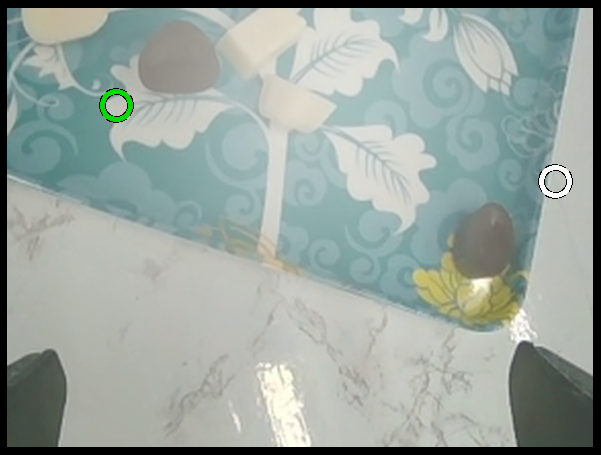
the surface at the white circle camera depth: 405 mm
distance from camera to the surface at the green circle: 338 mm
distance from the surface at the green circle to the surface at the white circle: 217 mm
